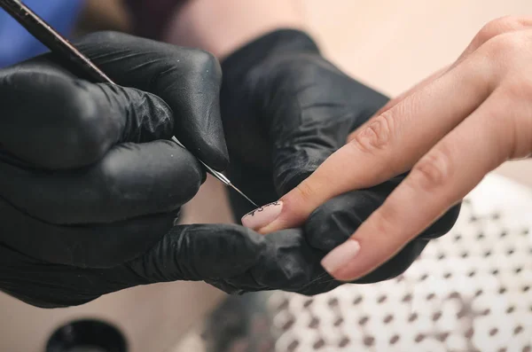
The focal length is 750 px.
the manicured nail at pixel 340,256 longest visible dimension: 0.013 m
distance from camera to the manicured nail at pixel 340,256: 0.226 m
